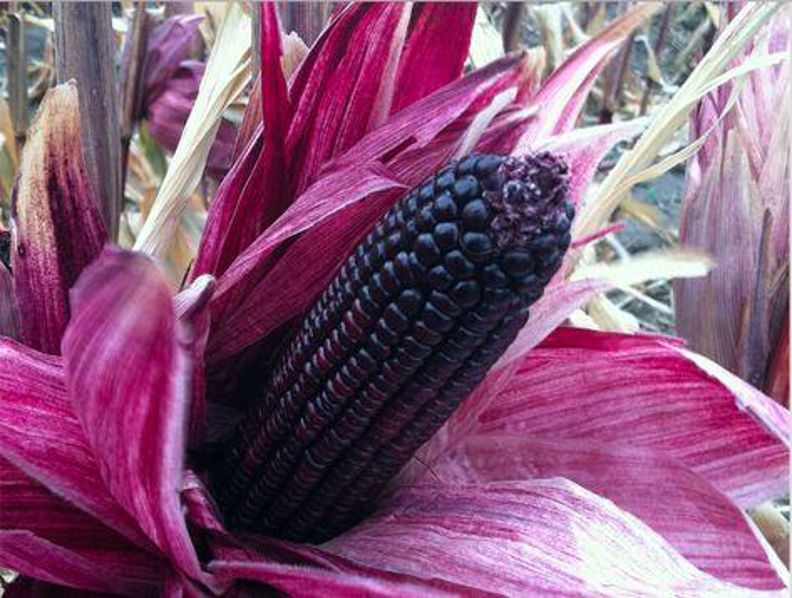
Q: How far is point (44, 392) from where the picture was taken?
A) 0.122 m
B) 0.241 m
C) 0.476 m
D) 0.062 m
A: C) 0.476 m
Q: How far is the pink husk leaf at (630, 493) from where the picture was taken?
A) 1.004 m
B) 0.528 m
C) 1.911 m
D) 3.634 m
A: B) 0.528 m
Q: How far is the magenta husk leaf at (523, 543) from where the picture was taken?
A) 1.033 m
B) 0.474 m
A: B) 0.474 m
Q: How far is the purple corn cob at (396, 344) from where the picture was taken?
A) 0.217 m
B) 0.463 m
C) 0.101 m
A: B) 0.463 m
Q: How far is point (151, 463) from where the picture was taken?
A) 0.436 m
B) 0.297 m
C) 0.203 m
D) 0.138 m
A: A) 0.436 m
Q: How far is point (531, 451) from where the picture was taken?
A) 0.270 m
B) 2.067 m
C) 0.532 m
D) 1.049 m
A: C) 0.532 m
